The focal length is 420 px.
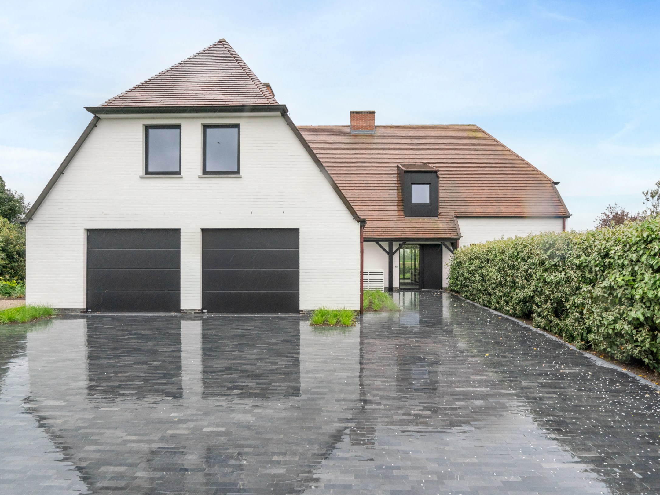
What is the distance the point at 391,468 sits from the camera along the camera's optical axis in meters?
3.19

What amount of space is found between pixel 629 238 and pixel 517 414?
11.1ft

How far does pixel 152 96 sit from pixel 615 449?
12.7m

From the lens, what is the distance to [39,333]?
29.6 feet

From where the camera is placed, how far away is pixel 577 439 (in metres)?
3.64

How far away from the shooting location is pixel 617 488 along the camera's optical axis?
286cm

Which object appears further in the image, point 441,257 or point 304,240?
point 441,257

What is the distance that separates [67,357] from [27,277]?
6656mm

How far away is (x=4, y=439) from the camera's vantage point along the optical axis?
385 centimetres

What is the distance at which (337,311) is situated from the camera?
10.6 meters

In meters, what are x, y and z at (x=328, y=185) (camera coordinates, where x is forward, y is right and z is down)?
(11.57, -0.04, -1.71)

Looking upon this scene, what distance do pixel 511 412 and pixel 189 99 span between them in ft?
36.3

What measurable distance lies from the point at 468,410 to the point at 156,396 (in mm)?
3525

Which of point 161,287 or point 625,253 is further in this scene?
point 161,287

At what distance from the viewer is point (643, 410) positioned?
4.31 m

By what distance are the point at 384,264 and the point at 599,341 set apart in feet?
43.2

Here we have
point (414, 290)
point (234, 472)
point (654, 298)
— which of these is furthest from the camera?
point (414, 290)

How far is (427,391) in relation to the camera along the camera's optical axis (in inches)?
196

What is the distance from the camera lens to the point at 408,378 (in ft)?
18.1

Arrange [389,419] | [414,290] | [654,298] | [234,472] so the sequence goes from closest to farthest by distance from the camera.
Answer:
1. [234,472]
2. [389,419]
3. [654,298]
4. [414,290]

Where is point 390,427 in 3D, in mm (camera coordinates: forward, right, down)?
(3936, 581, 1709)

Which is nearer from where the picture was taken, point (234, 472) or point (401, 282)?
point (234, 472)

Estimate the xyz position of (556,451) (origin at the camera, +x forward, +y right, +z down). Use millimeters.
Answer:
(3422, 1895, 1708)
